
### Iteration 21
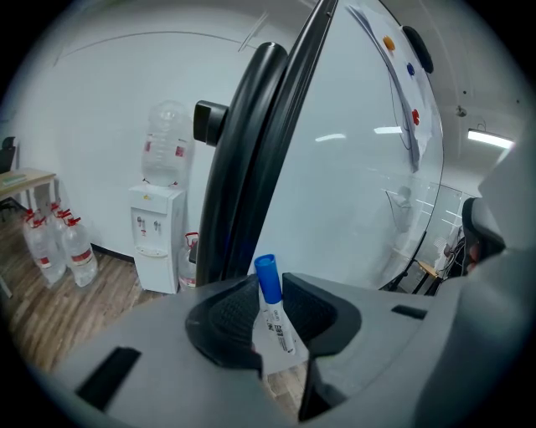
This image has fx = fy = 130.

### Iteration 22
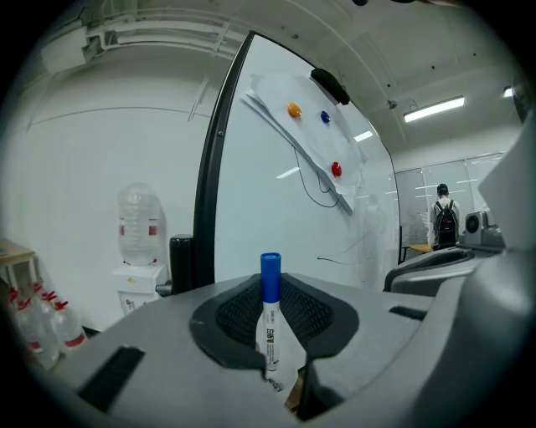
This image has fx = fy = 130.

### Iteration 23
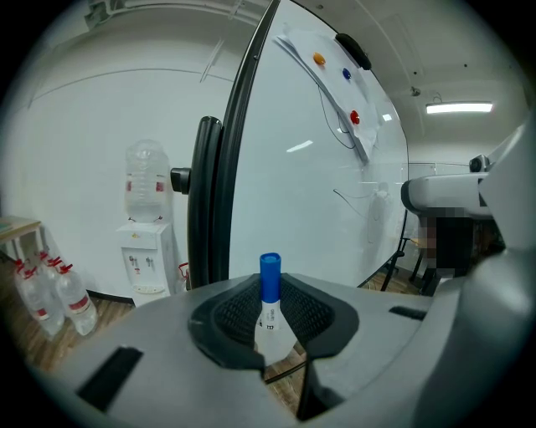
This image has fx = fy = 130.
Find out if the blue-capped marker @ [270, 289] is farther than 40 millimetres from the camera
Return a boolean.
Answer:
true
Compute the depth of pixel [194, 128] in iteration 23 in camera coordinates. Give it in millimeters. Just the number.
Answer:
776
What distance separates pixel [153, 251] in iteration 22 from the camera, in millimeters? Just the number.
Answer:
609
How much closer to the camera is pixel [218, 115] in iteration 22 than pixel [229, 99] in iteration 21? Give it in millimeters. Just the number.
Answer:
573
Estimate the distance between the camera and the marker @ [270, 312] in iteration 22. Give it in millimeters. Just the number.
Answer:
98
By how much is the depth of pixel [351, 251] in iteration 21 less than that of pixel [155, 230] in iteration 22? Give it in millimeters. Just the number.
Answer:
483
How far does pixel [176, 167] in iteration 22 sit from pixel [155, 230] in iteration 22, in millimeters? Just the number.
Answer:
506
